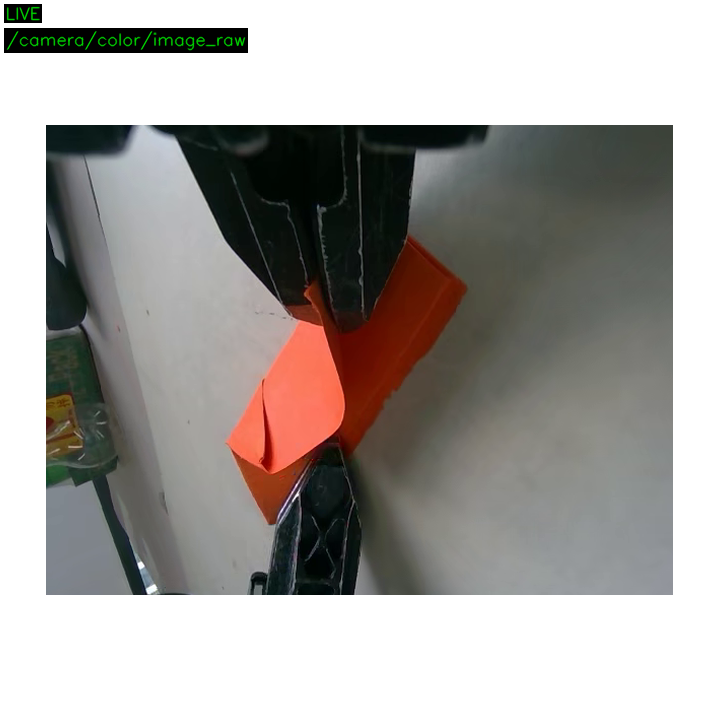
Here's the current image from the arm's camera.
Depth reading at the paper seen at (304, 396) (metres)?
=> 0.121 m.
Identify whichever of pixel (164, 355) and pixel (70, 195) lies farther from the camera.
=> Pixel (70, 195).
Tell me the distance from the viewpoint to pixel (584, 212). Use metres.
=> 0.067 m.
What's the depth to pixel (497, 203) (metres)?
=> 0.077 m.
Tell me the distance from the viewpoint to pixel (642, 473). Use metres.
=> 0.069 m.
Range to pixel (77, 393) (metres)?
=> 0.416 m.
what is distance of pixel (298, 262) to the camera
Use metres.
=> 0.069 m.
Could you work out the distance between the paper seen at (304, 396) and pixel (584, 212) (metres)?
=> 0.085 m.
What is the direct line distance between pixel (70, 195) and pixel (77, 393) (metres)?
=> 0.214 m.
